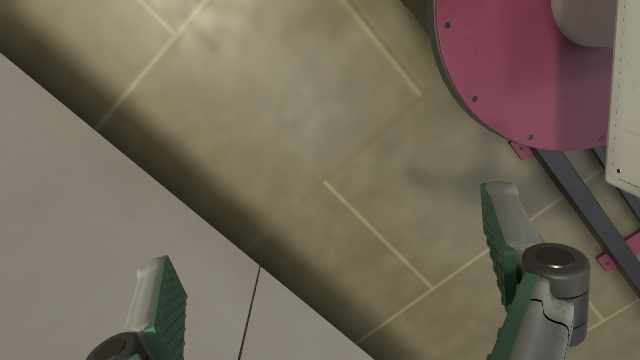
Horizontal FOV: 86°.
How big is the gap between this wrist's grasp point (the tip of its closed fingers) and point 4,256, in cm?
44.4

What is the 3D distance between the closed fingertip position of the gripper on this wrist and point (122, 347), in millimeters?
84

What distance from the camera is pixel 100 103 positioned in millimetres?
758

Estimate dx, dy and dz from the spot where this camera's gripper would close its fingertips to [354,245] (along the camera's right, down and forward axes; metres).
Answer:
(0.088, 0.144, 0.751)

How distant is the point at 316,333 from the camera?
2.584 feet

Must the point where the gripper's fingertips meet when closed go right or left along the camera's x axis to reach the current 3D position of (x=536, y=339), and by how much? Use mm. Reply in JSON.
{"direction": "right", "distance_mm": 48}

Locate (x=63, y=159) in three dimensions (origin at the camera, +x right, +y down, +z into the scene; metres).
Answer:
(-0.419, -0.033, 0.564)

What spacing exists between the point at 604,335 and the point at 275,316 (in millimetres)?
1027

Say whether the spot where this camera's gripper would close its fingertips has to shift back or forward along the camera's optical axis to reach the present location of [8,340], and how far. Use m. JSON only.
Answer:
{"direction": "forward", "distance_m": 0.193}

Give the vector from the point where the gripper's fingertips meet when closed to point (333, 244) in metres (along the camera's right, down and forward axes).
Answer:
(0.033, 0.141, 0.748)

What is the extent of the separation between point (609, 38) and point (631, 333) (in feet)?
3.499

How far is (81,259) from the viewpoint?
46.9 cm

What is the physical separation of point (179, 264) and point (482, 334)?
2.963 feet

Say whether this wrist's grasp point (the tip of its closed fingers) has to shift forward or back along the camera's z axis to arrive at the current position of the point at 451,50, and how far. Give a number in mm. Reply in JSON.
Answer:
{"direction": "forward", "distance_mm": 335}

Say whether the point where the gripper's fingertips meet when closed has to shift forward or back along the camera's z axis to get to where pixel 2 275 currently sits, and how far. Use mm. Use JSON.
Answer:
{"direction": "forward", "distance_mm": 228}

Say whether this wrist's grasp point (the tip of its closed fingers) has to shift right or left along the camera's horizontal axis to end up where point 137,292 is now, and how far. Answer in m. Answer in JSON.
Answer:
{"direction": "left", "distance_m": 0.073}

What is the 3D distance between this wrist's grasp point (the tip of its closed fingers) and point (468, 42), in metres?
0.450

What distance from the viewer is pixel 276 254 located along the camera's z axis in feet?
2.988

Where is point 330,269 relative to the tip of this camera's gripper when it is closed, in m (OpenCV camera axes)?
(0.026, 0.214, 0.776)

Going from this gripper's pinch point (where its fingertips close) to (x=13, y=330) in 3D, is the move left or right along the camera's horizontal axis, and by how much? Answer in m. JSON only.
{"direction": "left", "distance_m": 0.320}
